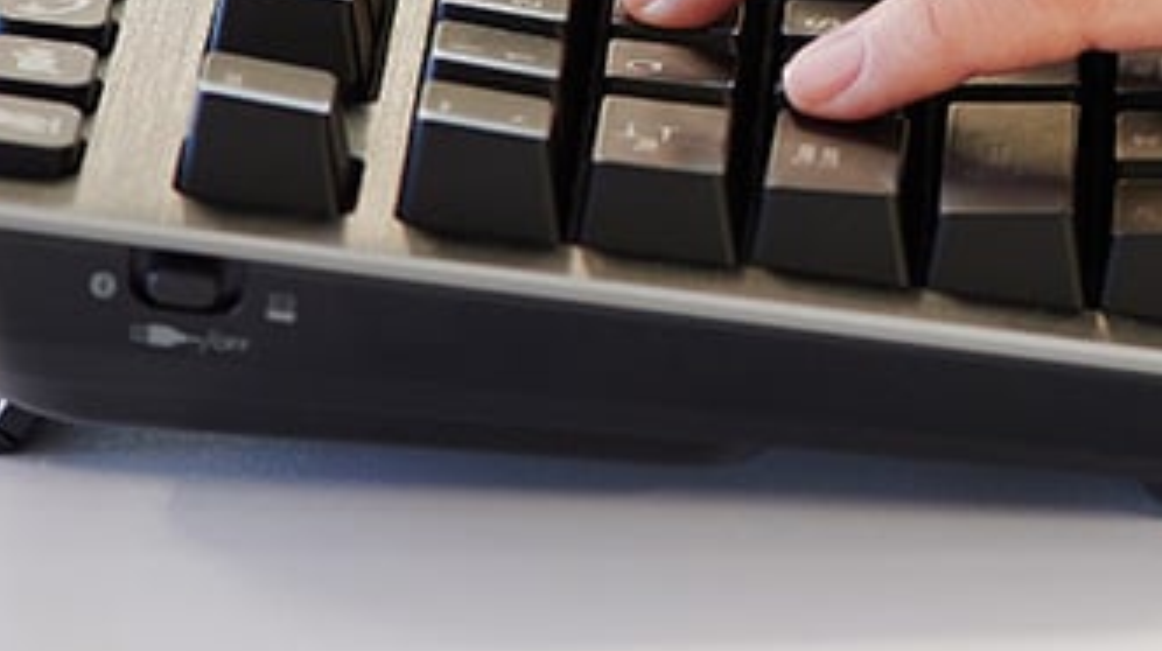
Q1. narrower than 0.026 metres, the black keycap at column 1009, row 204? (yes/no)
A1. Yes

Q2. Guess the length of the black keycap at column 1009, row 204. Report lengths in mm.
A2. I'd say 22 millimetres.

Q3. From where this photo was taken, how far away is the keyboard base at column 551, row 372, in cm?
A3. Maybe 59.1 centimetres.

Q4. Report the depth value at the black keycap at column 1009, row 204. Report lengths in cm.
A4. Maybe 59.0 centimetres.

